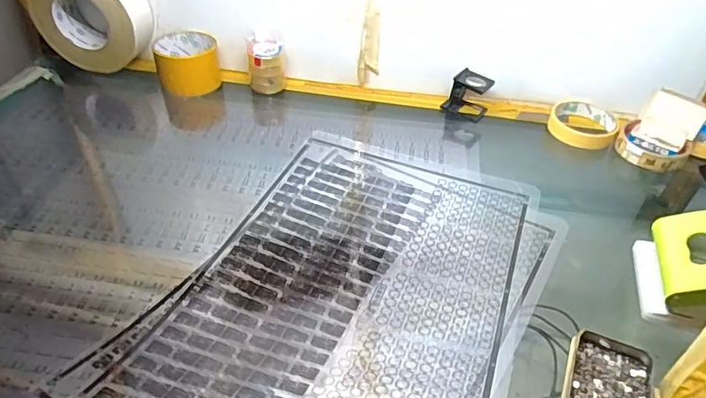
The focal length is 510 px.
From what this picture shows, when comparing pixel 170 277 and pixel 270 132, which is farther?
pixel 270 132

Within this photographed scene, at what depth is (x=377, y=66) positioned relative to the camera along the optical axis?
730 millimetres

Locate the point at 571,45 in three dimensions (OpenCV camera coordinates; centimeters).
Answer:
(29.9, -20.9, 70.8)

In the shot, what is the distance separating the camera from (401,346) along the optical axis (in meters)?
0.397

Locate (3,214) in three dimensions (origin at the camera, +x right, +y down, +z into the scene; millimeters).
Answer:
(-406, 19, 596)

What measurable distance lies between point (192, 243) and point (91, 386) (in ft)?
0.546

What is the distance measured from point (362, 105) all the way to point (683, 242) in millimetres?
457

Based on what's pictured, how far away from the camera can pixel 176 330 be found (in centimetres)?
41.1

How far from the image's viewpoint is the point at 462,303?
446mm

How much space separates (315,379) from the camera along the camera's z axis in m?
0.363

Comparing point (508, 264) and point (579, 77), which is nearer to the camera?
point (508, 264)

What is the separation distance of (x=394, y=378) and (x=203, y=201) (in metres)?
0.289

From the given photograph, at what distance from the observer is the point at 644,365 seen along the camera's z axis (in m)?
0.403

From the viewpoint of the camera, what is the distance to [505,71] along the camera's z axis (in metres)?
0.734

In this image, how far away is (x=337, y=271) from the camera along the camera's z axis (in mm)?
475

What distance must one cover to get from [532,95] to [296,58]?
343mm

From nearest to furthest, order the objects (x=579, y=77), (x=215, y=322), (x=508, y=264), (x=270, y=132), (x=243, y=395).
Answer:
(x=243, y=395), (x=215, y=322), (x=508, y=264), (x=270, y=132), (x=579, y=77)

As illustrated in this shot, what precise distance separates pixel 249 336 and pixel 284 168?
23.4cm

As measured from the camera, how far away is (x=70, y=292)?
440 mm

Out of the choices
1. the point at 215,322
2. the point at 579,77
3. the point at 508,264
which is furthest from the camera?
the point at 579,77

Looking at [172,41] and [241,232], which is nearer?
[241,232]

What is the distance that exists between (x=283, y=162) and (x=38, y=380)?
32.3 centimetres

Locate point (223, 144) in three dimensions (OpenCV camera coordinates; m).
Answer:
(-0.156, -0.064, 0.620)
